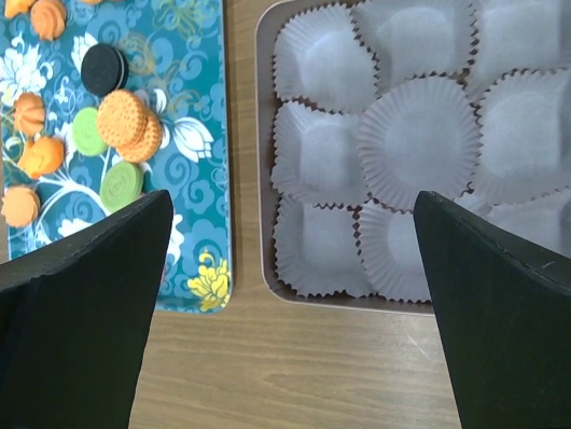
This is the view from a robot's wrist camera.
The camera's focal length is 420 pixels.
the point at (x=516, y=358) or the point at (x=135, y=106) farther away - the point at (x=135, y=106)
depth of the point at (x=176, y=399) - 36.7 cm
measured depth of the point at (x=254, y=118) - 32.5 cm
